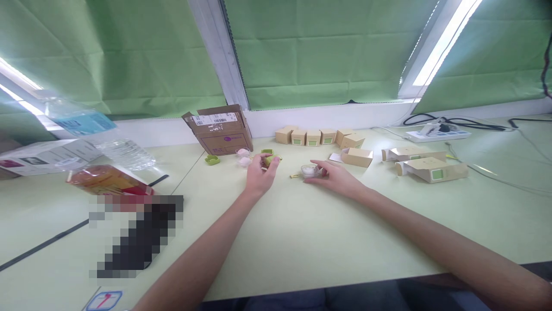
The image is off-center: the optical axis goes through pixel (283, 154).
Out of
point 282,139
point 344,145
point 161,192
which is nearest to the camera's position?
point 161,192

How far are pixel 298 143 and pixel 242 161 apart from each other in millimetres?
245

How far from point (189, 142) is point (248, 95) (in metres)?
0.40

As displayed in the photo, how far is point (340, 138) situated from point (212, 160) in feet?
1.57

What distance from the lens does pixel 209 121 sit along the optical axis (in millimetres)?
439

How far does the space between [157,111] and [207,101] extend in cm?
24.5

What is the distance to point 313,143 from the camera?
55.3 cm

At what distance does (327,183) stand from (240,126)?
351mm

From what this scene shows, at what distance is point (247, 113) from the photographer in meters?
0.63

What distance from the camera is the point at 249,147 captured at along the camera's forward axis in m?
0.53

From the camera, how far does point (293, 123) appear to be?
646 mm

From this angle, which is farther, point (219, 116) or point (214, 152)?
point (214, 152)

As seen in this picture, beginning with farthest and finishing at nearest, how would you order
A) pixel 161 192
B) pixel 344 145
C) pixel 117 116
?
pixel 117 116 → pixel 344 145 → pixel 161 192

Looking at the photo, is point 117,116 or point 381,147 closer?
point 381,147

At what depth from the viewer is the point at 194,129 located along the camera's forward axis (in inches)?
17.67

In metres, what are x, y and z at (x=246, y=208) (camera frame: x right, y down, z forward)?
(-0.074, 0.146, 0.279)

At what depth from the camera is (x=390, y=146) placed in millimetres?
534

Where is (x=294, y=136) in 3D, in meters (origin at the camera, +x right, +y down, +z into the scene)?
(0.044, -0.092, 0.546)

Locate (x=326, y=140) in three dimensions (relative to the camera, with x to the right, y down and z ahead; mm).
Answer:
(173, -70, 558)

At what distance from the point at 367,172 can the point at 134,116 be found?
101.7 centimetres

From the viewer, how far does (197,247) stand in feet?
0.71

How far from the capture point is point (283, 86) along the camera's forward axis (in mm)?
606
